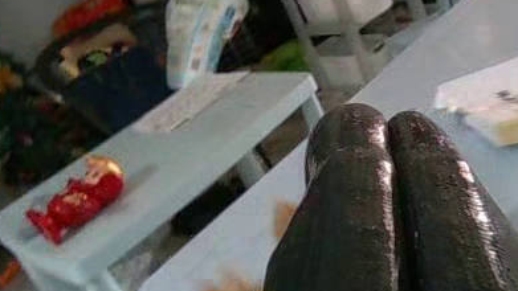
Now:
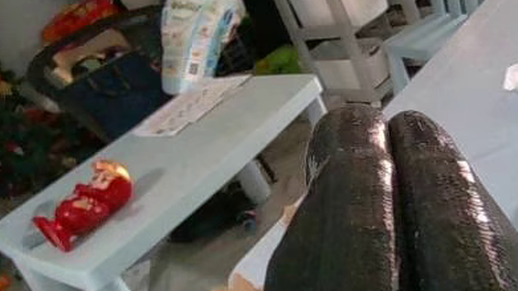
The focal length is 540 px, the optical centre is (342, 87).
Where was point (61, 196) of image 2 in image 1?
[56, 190]
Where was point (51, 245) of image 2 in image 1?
[43, 238]
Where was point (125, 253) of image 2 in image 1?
[112, 248]
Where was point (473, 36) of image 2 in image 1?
[423, 49]
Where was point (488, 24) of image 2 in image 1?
[446, 34]
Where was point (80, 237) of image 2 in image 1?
[70, 231]
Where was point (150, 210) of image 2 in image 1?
[138, 206]
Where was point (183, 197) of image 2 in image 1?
[171, 194]
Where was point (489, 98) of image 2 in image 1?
hidden
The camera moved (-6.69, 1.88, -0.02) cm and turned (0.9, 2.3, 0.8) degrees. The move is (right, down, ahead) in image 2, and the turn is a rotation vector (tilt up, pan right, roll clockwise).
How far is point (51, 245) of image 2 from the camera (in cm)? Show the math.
In image 1: (43, 238)
Lens distortion: small
Corrected for the turn = (43, 238) rotated by (-0.9, -2.3, -0.8) degrees = (15, 255)
Disparity in x = 15 - 51 = -36 px
Pixels from centre = 15 - 342 = -327 px
Depth = (focal length * move right - pixels from centre * move ahead) / disparity = (540 * (-6.69) - (-327) * (-0.02)) / (-36) = (-3612.6 - 6.54) / (-36) = -3619.14 / (-36) = 100.5 cm
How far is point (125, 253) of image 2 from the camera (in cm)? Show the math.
In image 1: (112, 248)
Lens distortion: small
Corrected for the turn = (112, 248) rotated by (-0.9, -2.3, -0.8) degrees = (87, 264)
Disparity in x = 87 - 125 = -38 px
Pixels from centre = 87 - 342 = -255 px
Depth = (focal length * move right - pixels from centre * move ahead) / disparity = (540 * (-6.69) - (-255) * (-0.02)) / (-38) = (-3612.6 - 5.1) / (-38) = -3617.7 / (-38) = 95.2 cm
